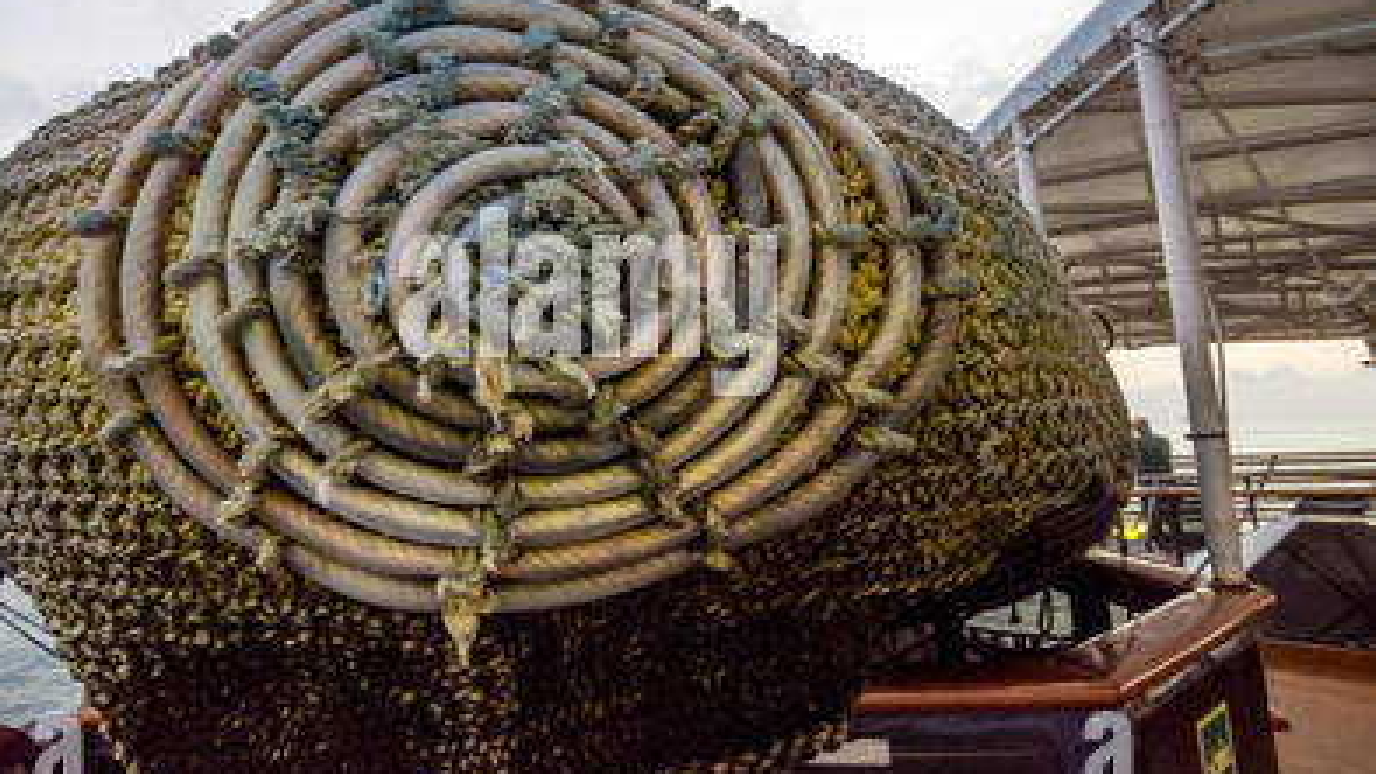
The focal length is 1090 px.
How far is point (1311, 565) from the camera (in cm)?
372.8
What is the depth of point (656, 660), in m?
1.04
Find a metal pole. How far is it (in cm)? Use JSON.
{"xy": [1188, 302], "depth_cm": 339.9}
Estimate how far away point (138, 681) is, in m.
1.04
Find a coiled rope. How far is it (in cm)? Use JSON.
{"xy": [509, 432], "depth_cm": 85.9}
